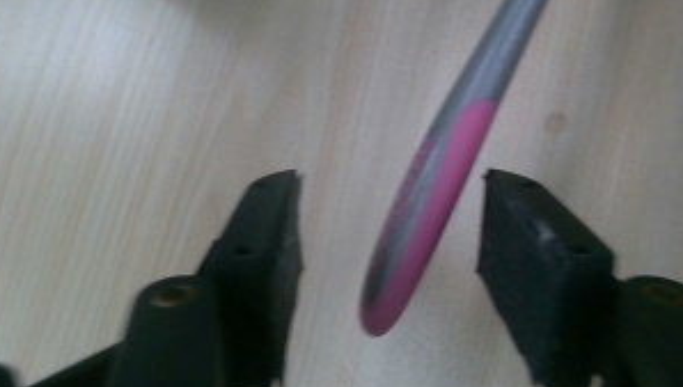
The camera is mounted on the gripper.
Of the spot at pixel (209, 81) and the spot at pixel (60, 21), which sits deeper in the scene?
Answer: Checking the spot at pixel (209, 81) against the spot at pixel (60, 21), the farther from the camera turns out to be the spot at pixel (60, 21).
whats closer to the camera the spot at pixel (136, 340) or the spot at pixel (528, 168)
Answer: Weighing the spot at pixel (136, 340) against the spot at pixel (528, 168) for camera distance, the nearer is the spot at pixel (136, 340).
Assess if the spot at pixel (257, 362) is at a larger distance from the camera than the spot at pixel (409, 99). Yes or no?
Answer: No.
